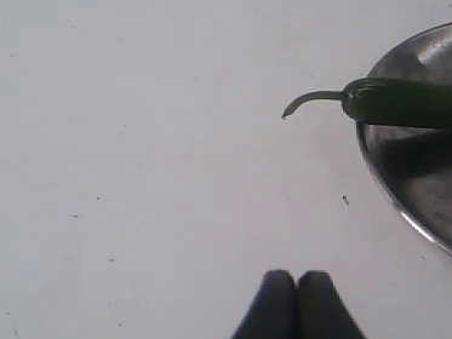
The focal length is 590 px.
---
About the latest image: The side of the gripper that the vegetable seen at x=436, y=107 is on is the right.
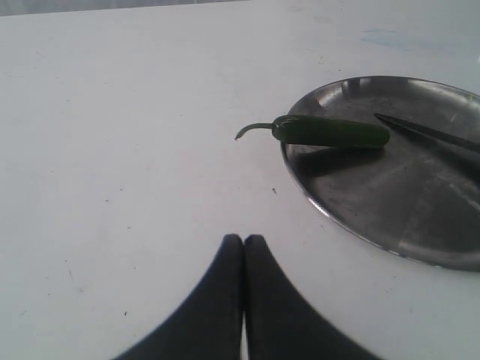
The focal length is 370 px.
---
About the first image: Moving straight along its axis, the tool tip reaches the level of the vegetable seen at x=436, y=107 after 0.211 m.
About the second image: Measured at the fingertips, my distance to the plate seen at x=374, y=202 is 0.203 m.
